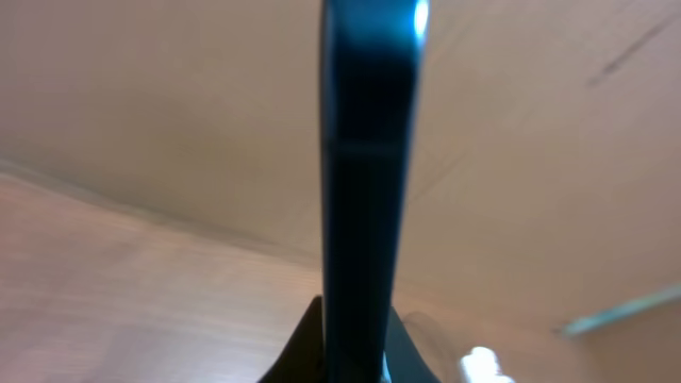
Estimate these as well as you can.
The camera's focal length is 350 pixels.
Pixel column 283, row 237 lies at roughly 24 inches from the camera.
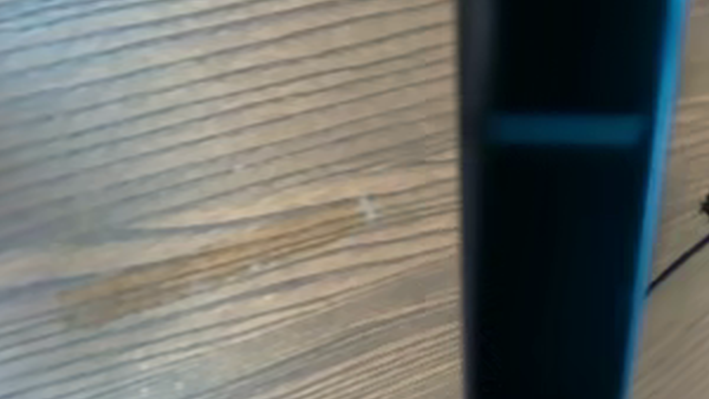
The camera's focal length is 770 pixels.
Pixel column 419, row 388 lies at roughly 15 inches from the camera.
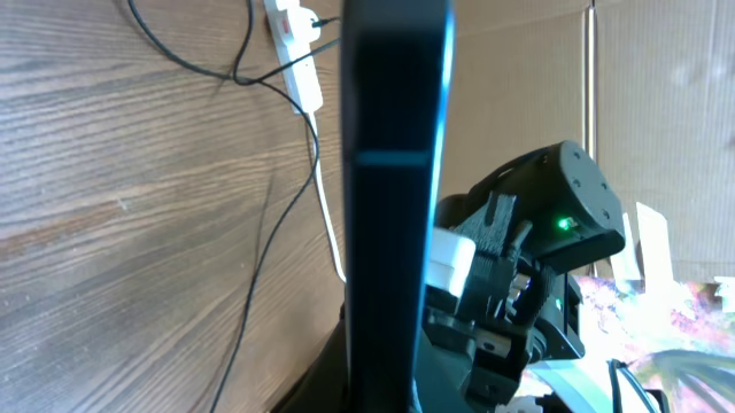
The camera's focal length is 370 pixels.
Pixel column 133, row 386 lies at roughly 15 inches from the camera.
